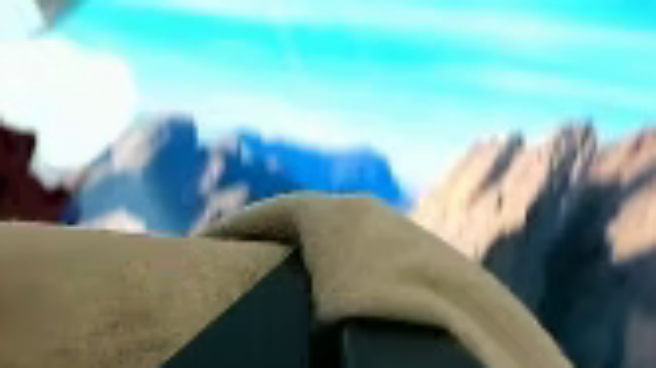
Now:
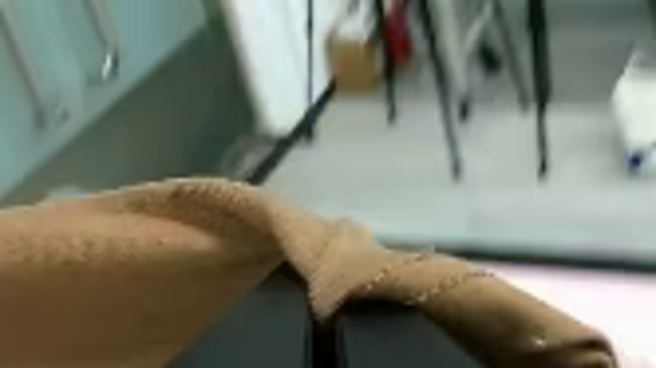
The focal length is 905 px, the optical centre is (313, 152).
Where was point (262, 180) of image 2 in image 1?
out of view
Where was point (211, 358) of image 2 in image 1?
on the gripper
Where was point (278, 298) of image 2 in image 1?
on the gripper
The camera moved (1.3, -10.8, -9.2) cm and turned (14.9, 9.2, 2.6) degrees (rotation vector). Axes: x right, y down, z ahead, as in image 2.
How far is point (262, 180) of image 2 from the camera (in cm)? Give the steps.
Match in image 1: out of view, so can't triangulate
Estimated depth ≈ 330.1 cm
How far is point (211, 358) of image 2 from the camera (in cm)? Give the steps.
Match in image 1: it moves with the camera, so can't triangulate
Estimated depth ≈ 11.8 cm
